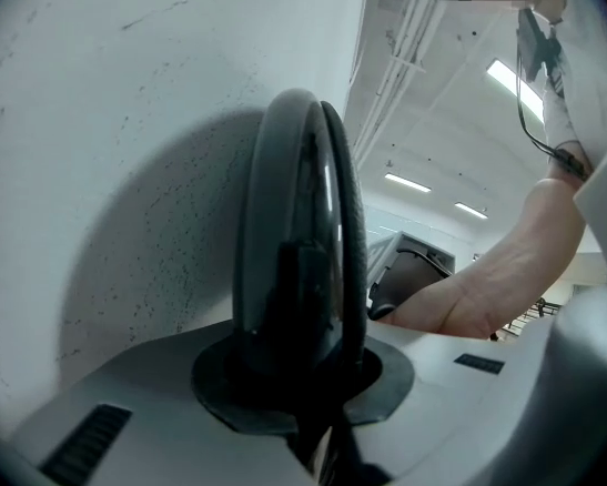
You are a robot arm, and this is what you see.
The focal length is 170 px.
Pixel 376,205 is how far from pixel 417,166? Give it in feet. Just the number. 5.0
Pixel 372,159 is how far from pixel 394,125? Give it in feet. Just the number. 3.6
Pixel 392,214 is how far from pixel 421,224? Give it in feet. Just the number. 3.4
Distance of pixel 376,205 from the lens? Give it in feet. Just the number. 14.5
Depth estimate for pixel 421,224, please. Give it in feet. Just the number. 14.5
